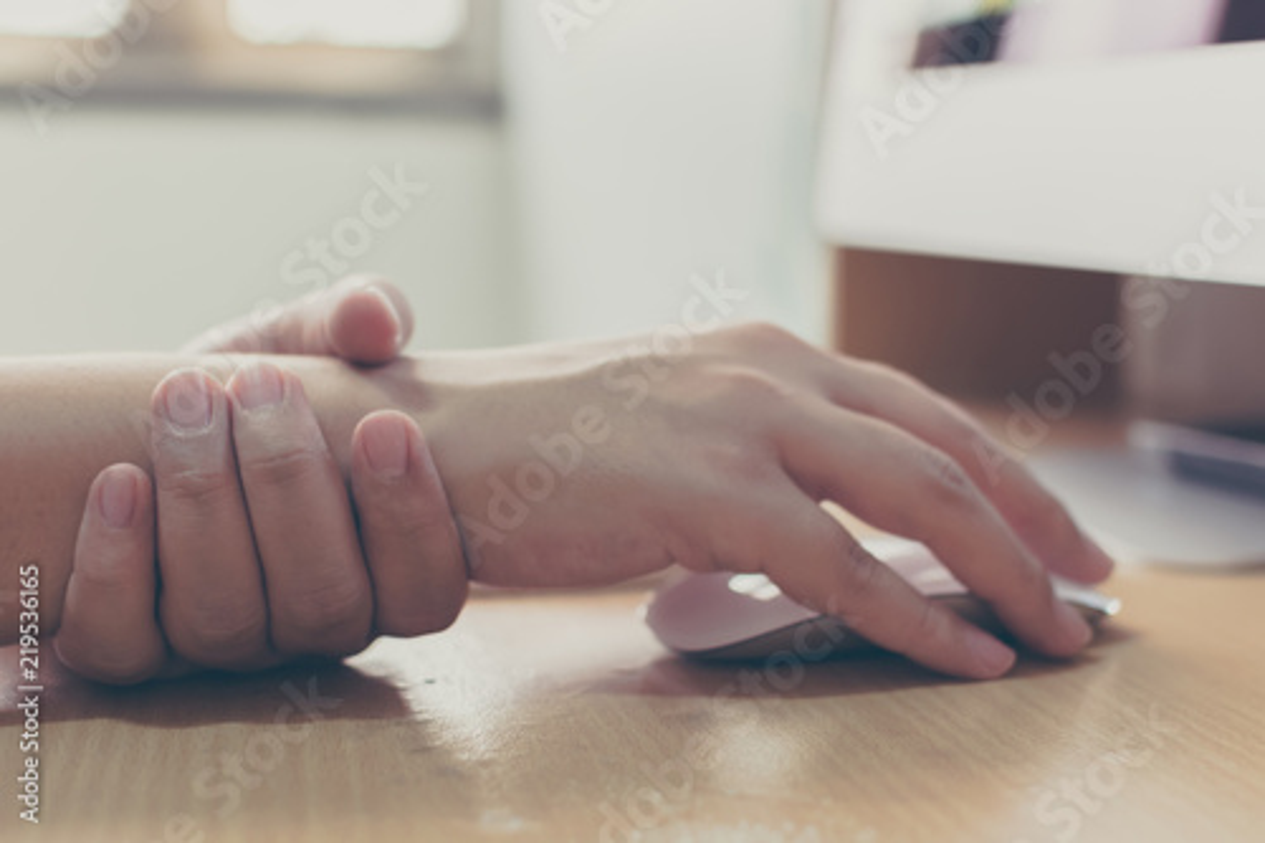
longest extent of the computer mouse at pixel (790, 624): 105mm.
